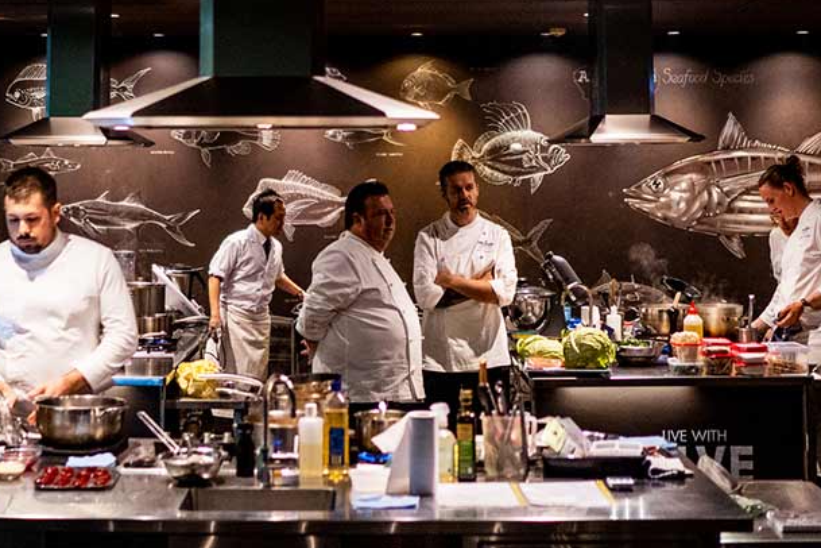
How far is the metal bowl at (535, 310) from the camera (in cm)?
659.8
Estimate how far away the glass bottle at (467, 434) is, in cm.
350.2
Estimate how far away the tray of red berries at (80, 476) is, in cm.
340.8
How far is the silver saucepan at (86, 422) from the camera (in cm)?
373.6
